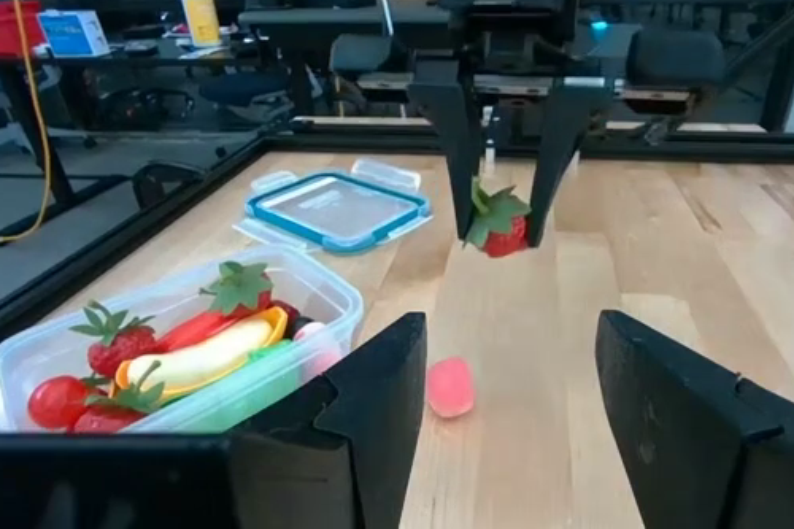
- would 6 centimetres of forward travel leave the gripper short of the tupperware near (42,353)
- yes
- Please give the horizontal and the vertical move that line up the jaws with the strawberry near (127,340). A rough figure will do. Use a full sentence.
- Aiming the tool tip at the strawberry near (127,340) without moving forward requires 20 centimetres left and 9 centimetres down.
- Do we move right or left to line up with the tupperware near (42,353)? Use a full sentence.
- Compared with the jaws, the tupperware near (42,353) is off to the left.
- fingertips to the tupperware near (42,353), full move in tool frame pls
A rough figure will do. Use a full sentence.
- In the end effector's own frame, reaching the tupperware near (42,353) takes a move of 24 centimetres left, 9 centimetres down and 14 centimetres forward.
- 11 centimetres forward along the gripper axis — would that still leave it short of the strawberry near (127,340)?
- yes
